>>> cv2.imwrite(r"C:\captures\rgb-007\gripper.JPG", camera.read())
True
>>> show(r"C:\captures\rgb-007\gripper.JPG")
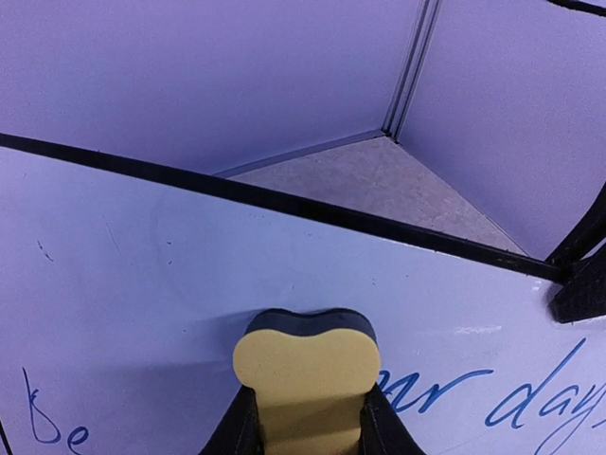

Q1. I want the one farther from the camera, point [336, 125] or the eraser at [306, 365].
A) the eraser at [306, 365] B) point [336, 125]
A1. B

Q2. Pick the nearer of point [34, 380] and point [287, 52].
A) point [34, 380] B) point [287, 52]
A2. A

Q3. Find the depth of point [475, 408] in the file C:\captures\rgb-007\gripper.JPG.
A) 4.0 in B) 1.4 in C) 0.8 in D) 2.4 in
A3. A

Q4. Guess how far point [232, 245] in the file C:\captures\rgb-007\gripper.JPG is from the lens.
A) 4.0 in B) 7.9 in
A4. A

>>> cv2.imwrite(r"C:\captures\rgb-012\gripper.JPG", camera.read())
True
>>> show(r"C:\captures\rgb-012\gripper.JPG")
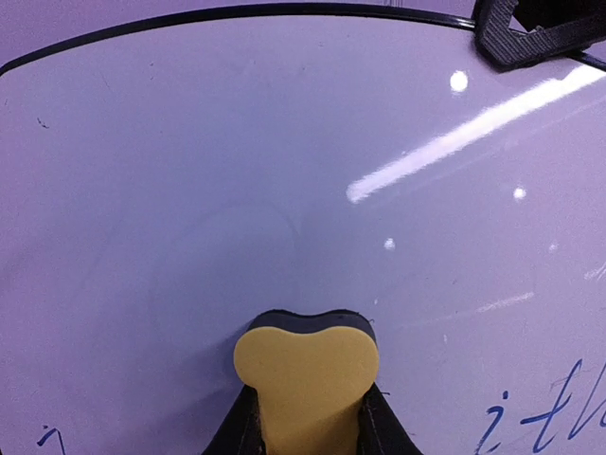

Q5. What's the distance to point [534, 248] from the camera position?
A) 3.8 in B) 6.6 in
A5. A

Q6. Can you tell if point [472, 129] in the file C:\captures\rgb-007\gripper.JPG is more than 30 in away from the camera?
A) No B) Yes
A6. A

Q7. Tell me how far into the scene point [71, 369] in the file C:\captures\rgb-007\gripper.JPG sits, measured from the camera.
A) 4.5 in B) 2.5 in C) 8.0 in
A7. A

